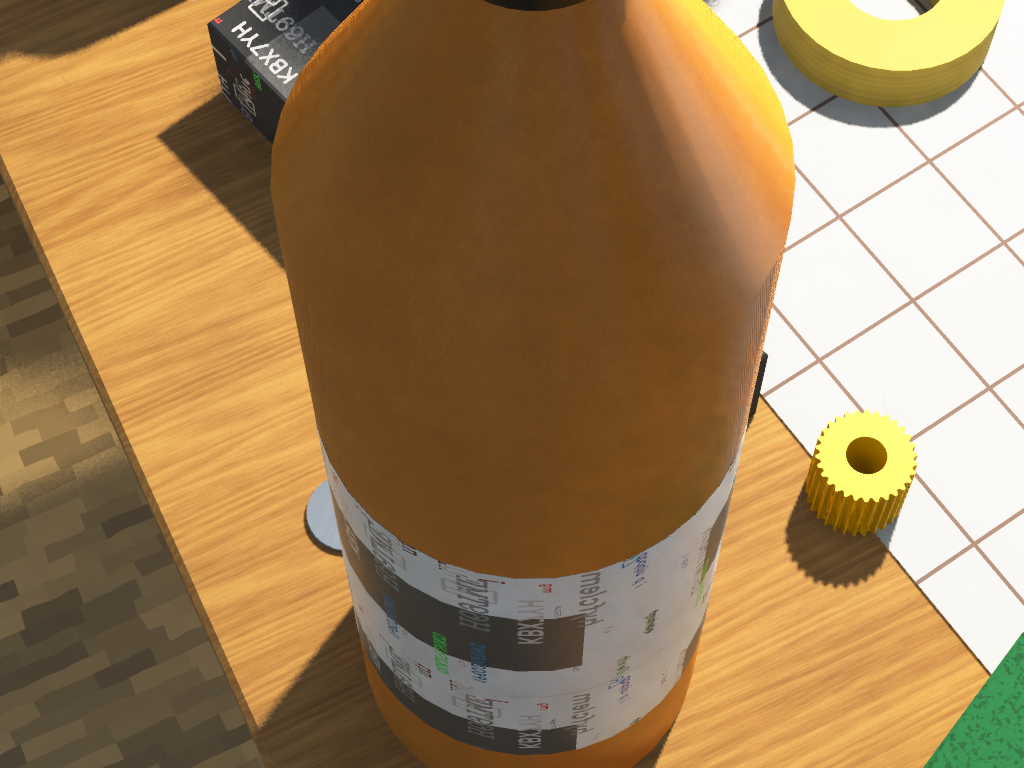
width of the gear?
[A] 4.1 cm [B] 2.6 cm
Answer: B
What's the distance from my viewpoint to the gear?
[A] 58.4 cm [B] 35.4 cm
Answer: A
